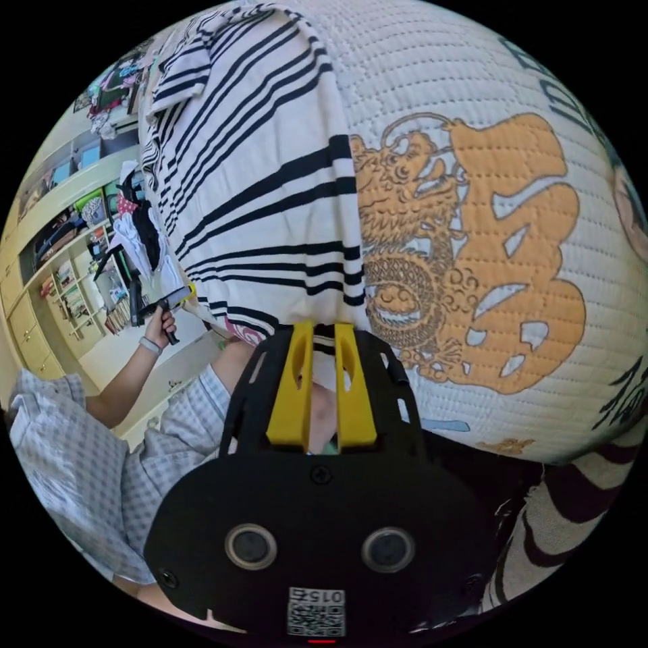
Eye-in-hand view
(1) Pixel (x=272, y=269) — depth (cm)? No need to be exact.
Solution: 17 centimetres.
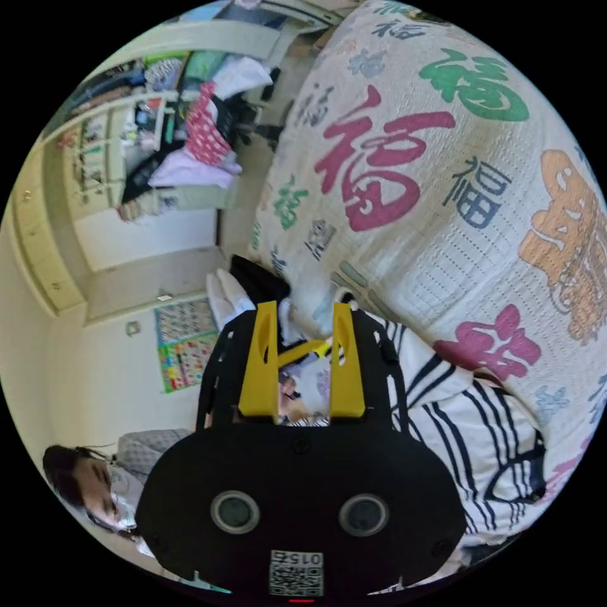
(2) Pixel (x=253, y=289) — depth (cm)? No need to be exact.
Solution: 38 centimetres.
